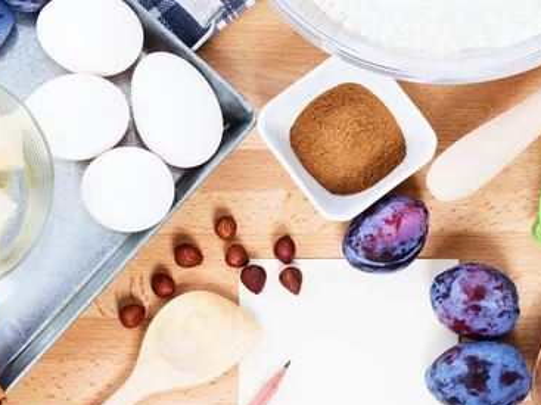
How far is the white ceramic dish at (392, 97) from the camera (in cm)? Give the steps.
Endpoints: (303, 76), (390, 190)
True size ≈ 10.2 cm
Apparent size = sqrt((390 - 303)^2 + (190 - 76)^2) = 143 px
Focal length ≈ 890 px
Distance = focal length * true size / apparent size = 890 * 10.2 / 143 = 63.5 cm
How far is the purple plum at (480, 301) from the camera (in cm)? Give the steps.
Endpoints: (429, 300), (519, 300)
True size ≈ 6.4 cm
Apparent size = 519 - 429 = 90 px
Distance = focal length * true size / apparent size = 890 * 6.4 / 90 = 63.3 cm
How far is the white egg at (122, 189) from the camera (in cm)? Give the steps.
Endpoints: (80, 189), (175, 189)
True size ≈ 6.3 cm
Apparent size = 175 - 80 = 95 px
Distance = focal length * true size / apparent size = 890 * 6.3 / 95 = 59.0 cm
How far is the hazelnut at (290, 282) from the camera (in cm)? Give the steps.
Endpoints: (292, 265), (292, 294)
True size ≈ 2.2 cm
Apparent size = 294 - 265 = 29 px
Distance = focal length * true size / apparent size = 890 * 2.2 / 29 = 67.5 cm
